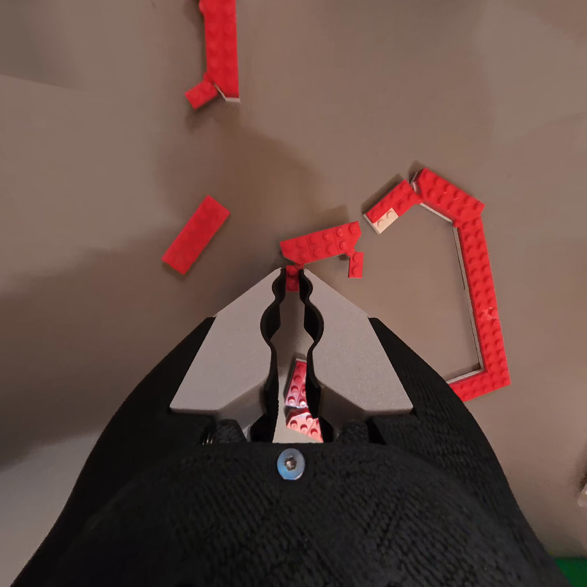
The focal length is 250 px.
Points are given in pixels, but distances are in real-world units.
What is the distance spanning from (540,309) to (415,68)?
0.622ft

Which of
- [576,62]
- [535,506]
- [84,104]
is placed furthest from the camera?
[535,506]

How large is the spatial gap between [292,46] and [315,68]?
0.056 feet

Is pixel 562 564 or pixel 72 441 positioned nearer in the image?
pixel 72 441

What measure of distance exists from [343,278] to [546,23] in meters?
0.199

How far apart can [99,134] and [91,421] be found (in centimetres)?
17.7

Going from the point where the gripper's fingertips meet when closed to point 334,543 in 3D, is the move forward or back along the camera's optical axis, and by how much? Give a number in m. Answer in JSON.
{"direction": "back", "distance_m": 0.113}

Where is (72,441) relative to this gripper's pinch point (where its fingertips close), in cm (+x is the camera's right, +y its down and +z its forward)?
(-14.7, 11.2, 1.1)

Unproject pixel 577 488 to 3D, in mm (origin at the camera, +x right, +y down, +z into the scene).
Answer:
(254, 174, 220)

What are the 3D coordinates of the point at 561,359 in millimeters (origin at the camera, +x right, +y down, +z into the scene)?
(212, 52, 195)

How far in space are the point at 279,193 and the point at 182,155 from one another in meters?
0.060

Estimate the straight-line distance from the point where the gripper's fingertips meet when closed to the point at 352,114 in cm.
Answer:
10.2

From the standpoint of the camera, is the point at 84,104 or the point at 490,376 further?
the point at 490,376

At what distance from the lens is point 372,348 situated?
0.270ft

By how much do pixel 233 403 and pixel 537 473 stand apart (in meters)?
0.297

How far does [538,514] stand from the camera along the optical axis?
0.220 metres

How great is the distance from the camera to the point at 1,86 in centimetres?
12.9

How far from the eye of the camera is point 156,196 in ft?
0.478

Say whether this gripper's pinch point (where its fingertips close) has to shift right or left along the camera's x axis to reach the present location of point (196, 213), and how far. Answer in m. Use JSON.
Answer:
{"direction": "left", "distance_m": 0.058}

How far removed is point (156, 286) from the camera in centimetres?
15.4

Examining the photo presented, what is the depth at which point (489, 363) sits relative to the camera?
0.594 ft

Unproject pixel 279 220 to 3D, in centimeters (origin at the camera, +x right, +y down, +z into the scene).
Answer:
(-0.9, -4.6, 15.5)

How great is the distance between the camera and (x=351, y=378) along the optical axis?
0.238 ft

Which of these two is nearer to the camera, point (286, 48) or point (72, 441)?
point (286, 48)

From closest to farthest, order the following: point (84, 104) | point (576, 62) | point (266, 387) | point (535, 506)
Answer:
point (266, 387) < point (84, 104) < point (576, 62) < point (535, 506)

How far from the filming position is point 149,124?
0.457 ft

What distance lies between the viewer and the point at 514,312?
0.184 meters
